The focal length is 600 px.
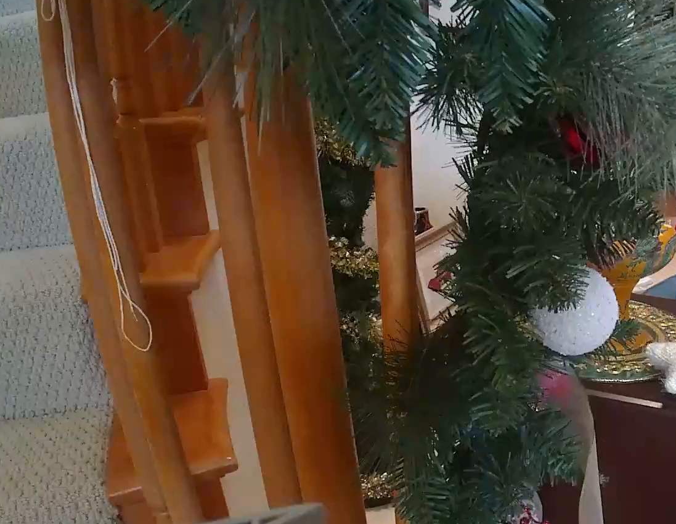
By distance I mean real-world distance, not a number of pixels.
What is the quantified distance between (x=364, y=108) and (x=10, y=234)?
884 mm

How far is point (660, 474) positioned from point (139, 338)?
547mm

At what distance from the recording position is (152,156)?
0.997m

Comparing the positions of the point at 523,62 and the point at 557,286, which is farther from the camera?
the point at 557,286

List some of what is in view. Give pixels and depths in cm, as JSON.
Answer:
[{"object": "wooden banister", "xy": [250, 266], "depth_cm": 38.9}]

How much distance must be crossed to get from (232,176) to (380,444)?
20.8 cm

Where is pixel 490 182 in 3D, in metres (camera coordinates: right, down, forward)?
(0.092, -0.053, 0.376)

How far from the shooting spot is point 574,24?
0.312 m

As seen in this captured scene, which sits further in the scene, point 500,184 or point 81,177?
point 81,177

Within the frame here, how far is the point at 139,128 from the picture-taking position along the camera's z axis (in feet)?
3.160

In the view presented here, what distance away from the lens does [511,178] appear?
366 mm

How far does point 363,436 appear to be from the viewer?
45.0 cm

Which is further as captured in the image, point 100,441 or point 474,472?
point 100,441

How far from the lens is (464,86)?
1.000 ft

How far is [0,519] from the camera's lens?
71.9 centimetres

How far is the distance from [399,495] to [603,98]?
0.308 m

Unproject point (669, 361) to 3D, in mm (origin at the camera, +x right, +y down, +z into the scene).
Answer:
(358, 104, 593)

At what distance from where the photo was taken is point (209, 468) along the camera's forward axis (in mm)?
770
